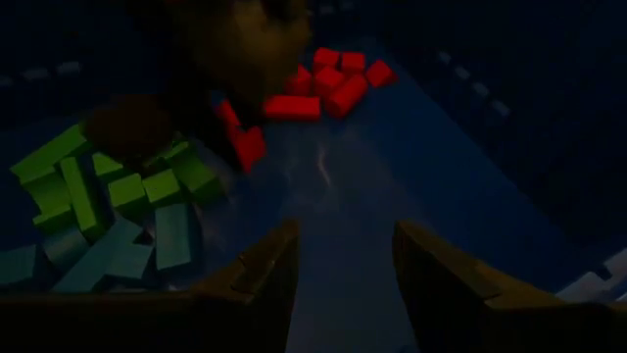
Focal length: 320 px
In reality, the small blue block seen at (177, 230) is 3.8cm wide.
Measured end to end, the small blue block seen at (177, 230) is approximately 6.1cm.
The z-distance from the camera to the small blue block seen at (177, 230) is 28.1cm.
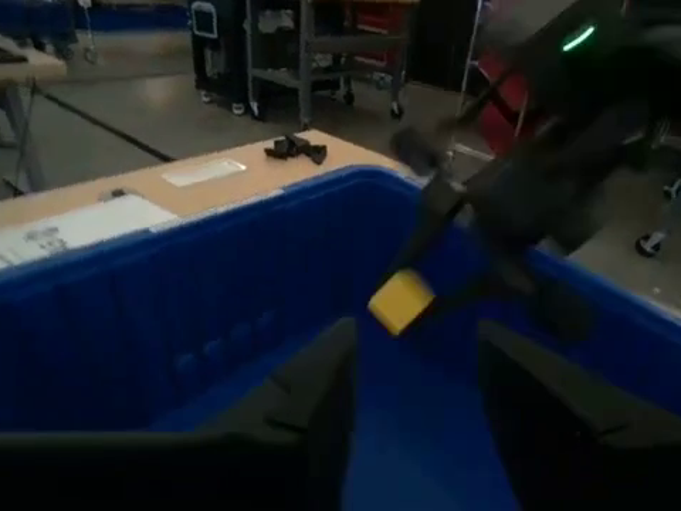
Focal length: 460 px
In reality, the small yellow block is 4.3cm wide.
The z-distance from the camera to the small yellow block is 32.5cm.
